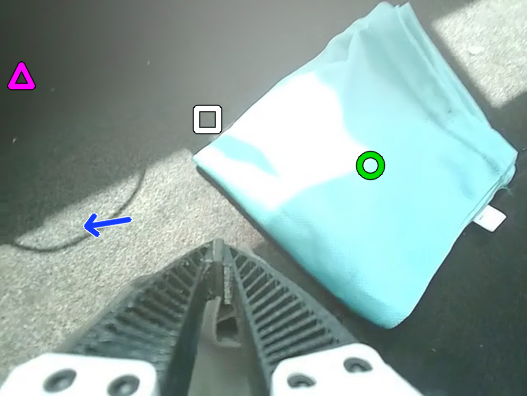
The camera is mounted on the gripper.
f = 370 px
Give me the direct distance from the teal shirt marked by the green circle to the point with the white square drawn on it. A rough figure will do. About 98 mm.
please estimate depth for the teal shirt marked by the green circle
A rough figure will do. About 207 mm.
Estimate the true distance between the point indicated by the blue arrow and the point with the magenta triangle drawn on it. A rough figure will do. About 97 mm.
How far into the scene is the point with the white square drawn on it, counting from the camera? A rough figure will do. About 221 mm.
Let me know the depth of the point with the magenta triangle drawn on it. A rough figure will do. About 212 mm.
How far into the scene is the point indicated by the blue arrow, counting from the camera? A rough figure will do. About 193 mm.
